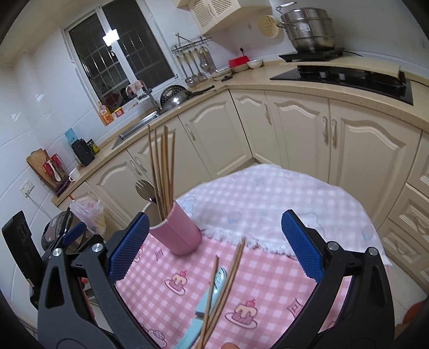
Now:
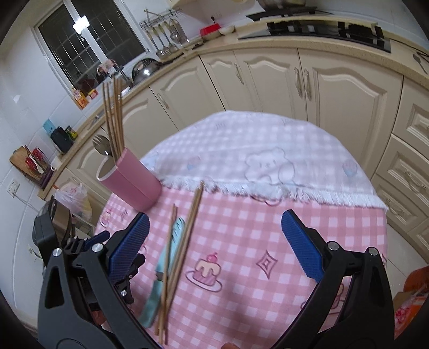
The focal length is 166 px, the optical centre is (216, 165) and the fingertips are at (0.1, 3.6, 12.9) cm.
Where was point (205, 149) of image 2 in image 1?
[245, 205]
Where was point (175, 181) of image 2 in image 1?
[216, 232]
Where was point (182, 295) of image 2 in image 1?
[220, 331]
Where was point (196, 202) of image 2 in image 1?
[238, 256]
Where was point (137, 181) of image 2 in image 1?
[183, 232]
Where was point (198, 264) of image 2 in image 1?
[237, 307]
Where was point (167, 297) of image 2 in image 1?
[206, 332]
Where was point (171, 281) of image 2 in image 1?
[211, 320]
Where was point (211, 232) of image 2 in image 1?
[251, 282]
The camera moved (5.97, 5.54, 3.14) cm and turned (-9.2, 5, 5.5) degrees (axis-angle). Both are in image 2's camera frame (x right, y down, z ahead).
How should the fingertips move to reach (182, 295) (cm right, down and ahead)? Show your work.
In image 1: (220, 331)
Lens distortion: too large to triangulate
Depth by eye ≈ 16.7 cm
Right of the camera ≈ -4.5 cm
Down from the camera ≈ 17.3 cm
Offset = (right, down, depth) − fingertips = (-4.5, 17.3, 16.7) − (0.1, 3.6, 12.9) = (-4.6, 13.7, 3.8) cm
If I closed now, would that point be between the fingertips? no
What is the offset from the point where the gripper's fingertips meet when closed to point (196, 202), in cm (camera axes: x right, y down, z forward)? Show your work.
In image 1: (238, 256)
Lens distortion: too large to triangulate
Depth by eye ≈ 25.7 cm
Right of the camera = (x − centre x) × depth / focal length = (196 − 216) × 25.7 / 166 = -3.1 cm
Down from the camera = (y − centre y) × depth / focal length = (202 − 165) × 25.7 / 166 = 5.7 cm
Offset = (right, down, depth) − fingertips = (-3.1, 5.7, 25.7) − (0.1, 3.6, 12.9) = (-3.2, 2.1, 12.8) cm
If I closed now, would that point be between the fingertips? no
